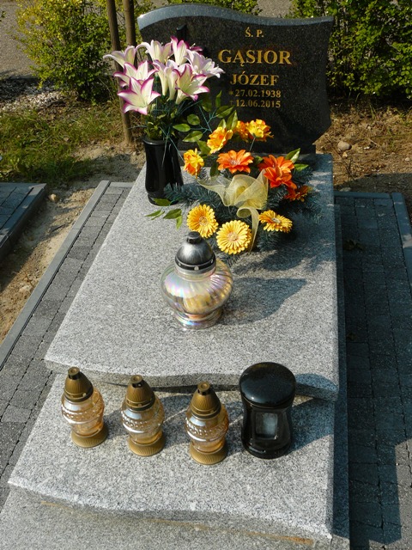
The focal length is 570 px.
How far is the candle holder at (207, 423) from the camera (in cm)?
157.4
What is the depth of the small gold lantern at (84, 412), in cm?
163.5
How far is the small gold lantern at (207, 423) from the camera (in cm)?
157.4
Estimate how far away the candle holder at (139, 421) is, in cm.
160.4
